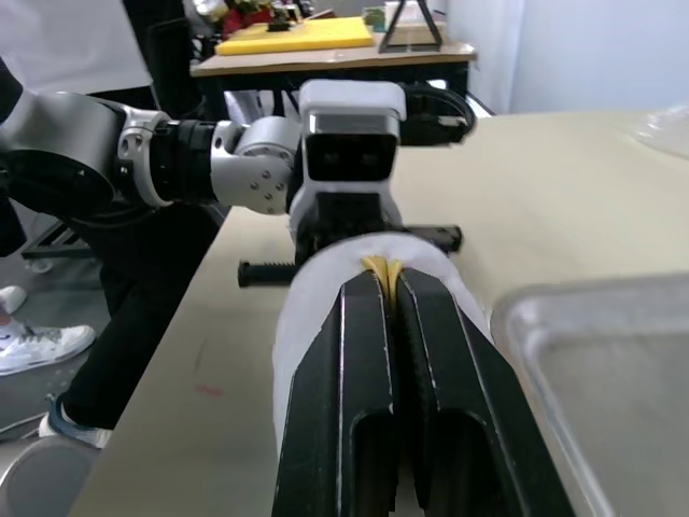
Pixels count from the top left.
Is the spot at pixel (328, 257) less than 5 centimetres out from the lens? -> No
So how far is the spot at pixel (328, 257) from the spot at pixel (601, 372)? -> 19.1 centimetres
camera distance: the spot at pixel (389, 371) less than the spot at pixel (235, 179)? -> Yes
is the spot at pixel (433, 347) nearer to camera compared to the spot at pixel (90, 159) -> Yes
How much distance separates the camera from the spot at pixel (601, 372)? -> 23.1 centimetres
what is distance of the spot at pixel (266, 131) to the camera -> 29.0 centimetres
